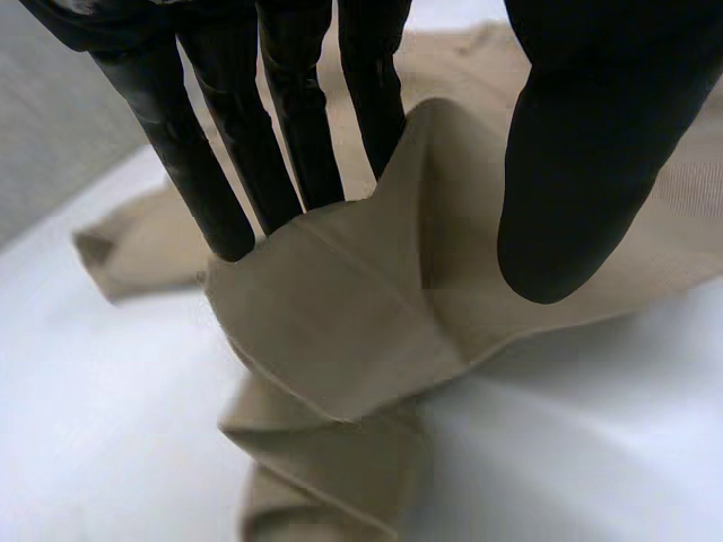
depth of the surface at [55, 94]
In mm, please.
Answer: 608
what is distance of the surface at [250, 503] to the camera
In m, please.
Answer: 0.183
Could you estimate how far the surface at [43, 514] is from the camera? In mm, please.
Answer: 225
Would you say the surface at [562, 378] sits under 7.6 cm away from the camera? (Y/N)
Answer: N
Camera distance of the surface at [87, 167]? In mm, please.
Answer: 658
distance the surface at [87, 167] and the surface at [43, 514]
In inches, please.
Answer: 22.6
